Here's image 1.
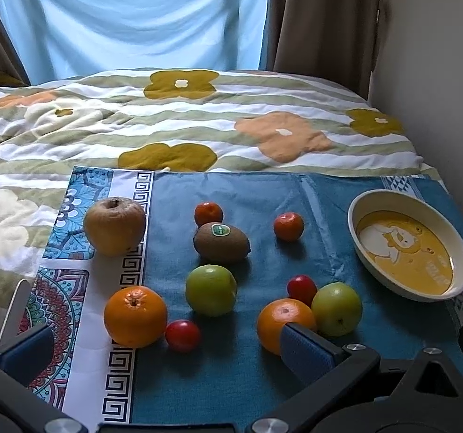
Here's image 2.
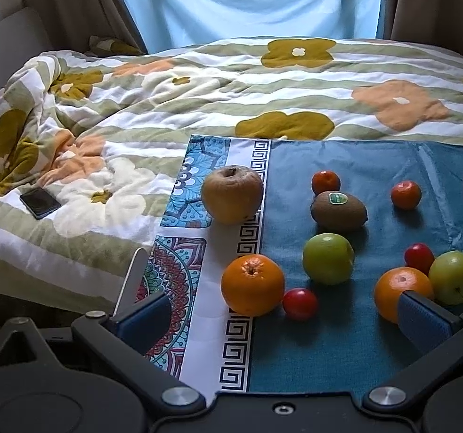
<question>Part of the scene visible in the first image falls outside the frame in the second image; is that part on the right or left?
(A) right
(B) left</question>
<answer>(A)</answer>
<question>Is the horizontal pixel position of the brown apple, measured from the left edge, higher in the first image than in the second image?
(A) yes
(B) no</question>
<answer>(B)</answer>
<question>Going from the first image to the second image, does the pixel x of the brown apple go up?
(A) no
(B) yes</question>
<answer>(B)</answer>
